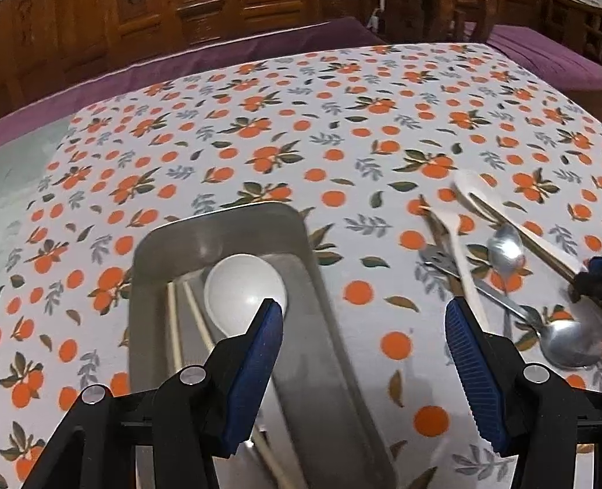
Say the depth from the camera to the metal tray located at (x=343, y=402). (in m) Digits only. 0.206
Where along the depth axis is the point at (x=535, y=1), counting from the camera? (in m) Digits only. 1.030
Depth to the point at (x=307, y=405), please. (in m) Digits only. 0.206
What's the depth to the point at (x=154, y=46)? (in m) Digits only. 1.021
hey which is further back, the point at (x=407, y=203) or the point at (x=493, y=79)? point at (x=493, y=79)
